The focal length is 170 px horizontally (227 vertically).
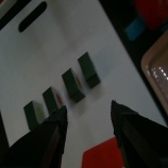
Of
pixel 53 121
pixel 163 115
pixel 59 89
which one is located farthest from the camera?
pixel 59 89

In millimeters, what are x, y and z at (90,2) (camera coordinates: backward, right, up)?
(-361, 15, 130)

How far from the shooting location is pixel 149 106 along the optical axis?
28.1 cm

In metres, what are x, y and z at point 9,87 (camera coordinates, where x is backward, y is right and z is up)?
(-0.376, -0.171, -0.006)

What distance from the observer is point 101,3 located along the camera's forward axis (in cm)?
35.3

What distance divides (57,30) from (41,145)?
30.9 centimetres

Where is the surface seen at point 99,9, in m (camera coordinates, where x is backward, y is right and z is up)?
(-0.351, 0.032, 0.117)

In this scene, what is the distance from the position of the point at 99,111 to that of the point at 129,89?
0.197ft

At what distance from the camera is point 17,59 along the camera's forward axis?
1.268ft

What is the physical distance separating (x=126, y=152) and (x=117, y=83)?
19.6cm

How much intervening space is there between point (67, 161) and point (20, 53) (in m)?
0.215

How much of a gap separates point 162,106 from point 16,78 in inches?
11.86

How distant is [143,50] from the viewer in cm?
30.6

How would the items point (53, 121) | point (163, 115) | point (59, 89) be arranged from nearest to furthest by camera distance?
point (53, 121) → point (163, 115) → point (59, 89)

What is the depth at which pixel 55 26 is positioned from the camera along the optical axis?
1.229 feet

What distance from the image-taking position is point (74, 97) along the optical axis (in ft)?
0.959

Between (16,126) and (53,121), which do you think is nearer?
(53,121)

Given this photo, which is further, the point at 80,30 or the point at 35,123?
the point at 80,30

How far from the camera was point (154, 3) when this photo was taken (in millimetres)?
238

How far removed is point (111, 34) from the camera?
33.1cm

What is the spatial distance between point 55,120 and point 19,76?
0.963 ft

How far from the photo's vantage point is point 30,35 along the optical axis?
15.36 inches

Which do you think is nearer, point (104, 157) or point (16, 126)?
point (104, 157)
